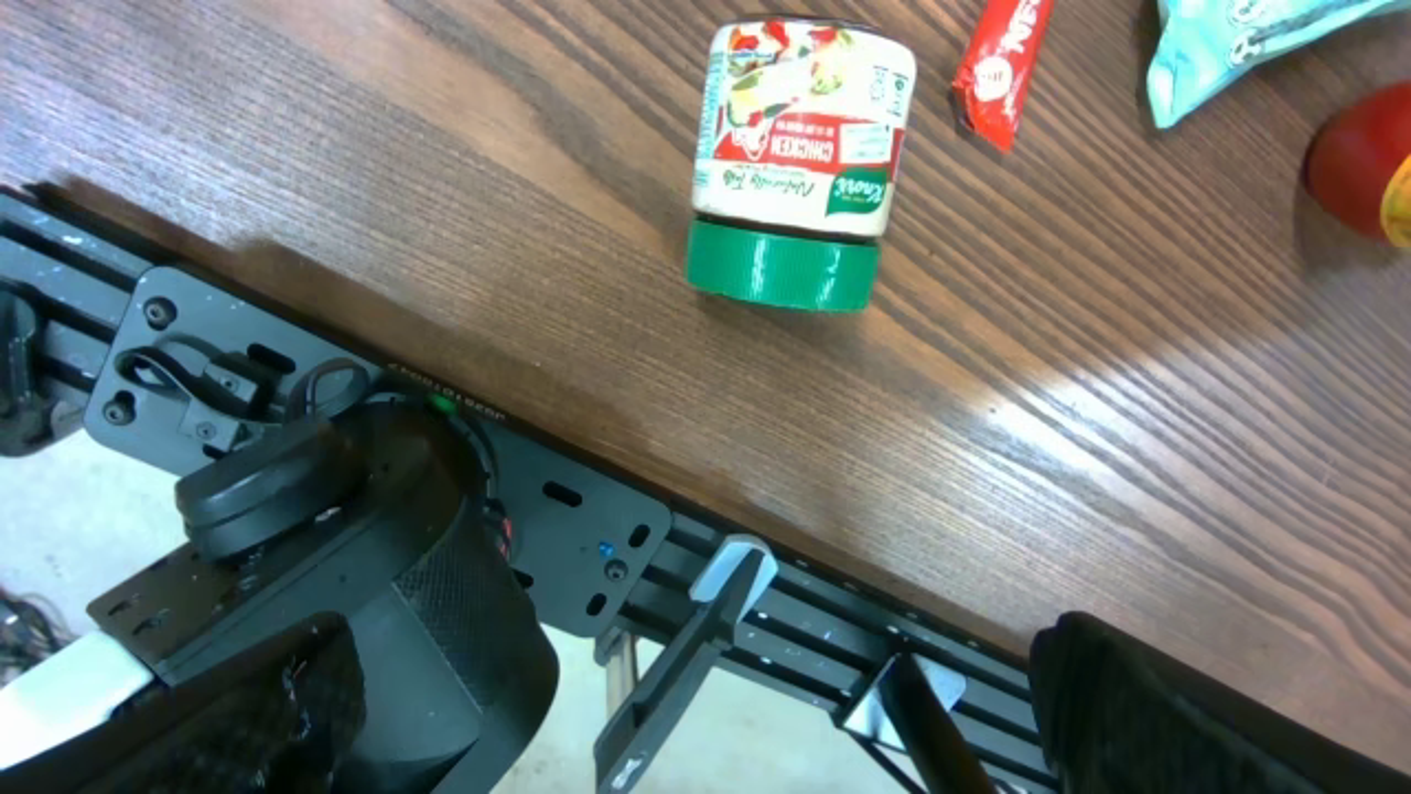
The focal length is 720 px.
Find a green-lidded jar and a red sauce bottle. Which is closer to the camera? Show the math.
Green-lidded jar: pixel (810, 78), depth ≈ 20.6 cm
Red sauce bottle: pixel (1359, 155), depth ≈ 28.8 cm
Comparison: 20.6 < 28.8
Closer: green-lidded jar
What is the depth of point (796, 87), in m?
0.208
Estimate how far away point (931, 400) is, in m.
0.318
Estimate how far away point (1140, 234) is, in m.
0.309
